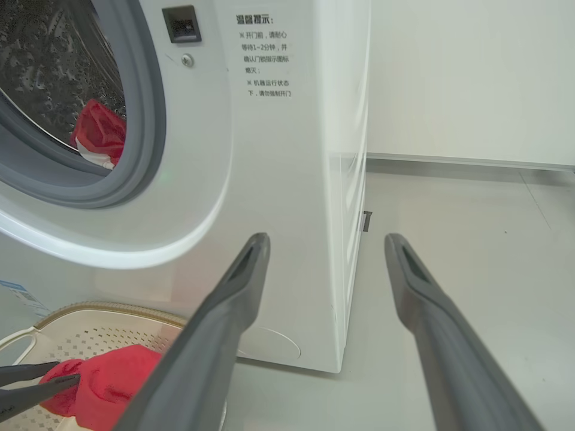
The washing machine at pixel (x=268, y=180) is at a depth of two hundred nineteen millimetres.
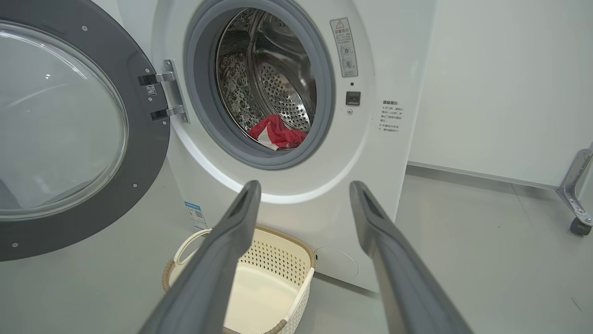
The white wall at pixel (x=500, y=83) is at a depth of six hundred sixty millimetres.
